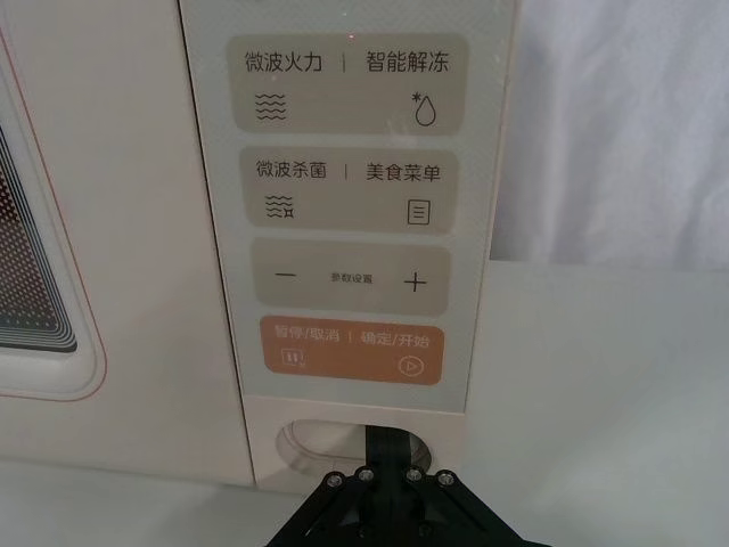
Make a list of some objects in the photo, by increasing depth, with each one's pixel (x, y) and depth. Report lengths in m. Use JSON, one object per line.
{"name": "white microwave oven", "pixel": [239, 239], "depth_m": 0.132}
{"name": "white curtain", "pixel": [617, 146], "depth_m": 0.446}

